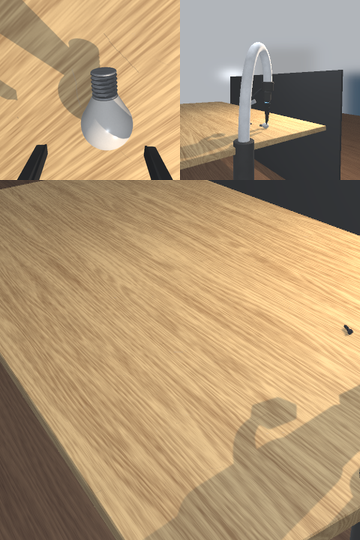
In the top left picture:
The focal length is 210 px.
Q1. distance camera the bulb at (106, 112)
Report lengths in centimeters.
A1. I'd say 12.6 cm.

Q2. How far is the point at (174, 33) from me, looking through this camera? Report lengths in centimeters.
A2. I'd estimate 13.7 cm.

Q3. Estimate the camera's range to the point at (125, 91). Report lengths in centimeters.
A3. Estimated at 15.3 cm.

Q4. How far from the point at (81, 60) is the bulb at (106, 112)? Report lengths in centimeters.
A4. They're about 4.2 cm apart.

